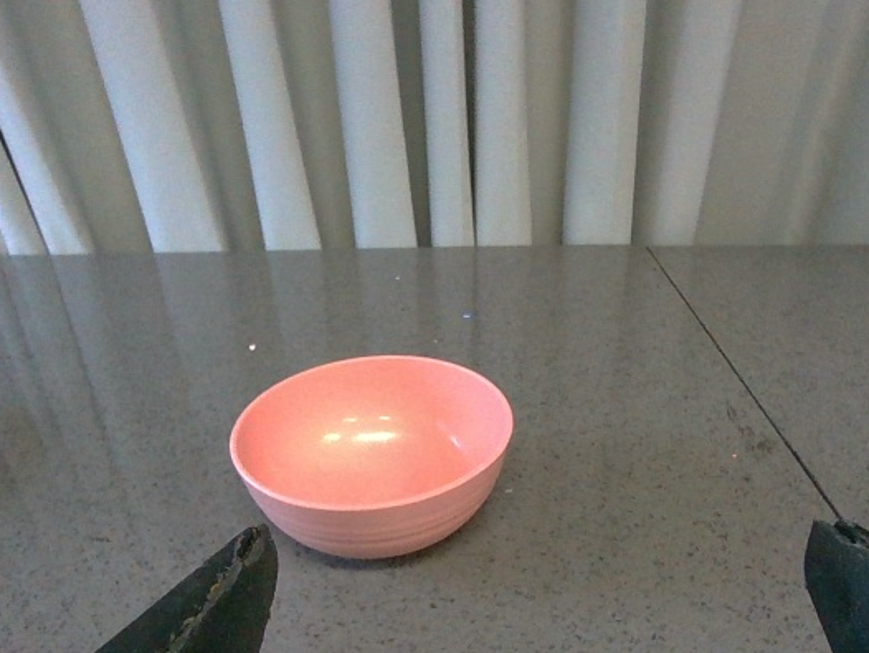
What's the camera's distance to the bowl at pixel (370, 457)? No need to be exact. -> 0.38 metres.
Tell me whether the bowl is left or right of the end effector. -> Left.
